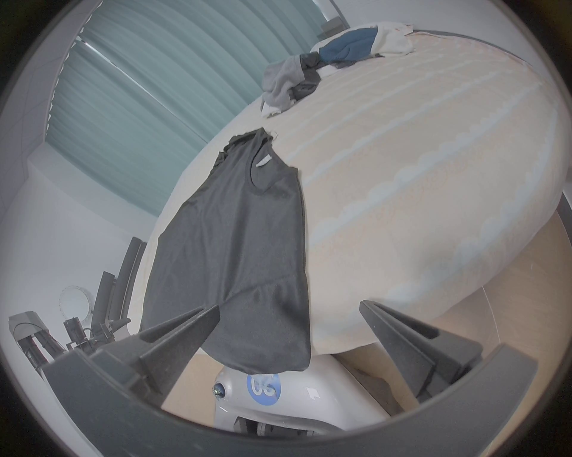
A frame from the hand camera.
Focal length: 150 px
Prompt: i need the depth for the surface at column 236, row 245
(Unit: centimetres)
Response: In this image, the depth of the surface at column 236, row 245 is roughly 19.6 centimetres.

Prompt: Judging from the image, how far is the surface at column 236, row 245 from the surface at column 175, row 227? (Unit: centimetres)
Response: Measured point to point, the surface at column 236, row 245 and the surface at column 175, row 227 are 38.0 centimetres apart.

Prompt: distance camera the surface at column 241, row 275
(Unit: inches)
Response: The surface at column 241, row 275 has a depth from the camera of 6.4 inches.

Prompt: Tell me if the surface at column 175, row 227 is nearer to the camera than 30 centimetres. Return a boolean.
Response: false

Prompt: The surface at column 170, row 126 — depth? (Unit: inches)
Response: The estimated depth of the surface at column 170, row 126 from the camera is 46.6 inches.

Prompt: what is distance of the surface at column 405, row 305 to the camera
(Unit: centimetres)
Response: In this image, the depth of the surface at column 405, row 305 is roughly 8.4 centimetres.

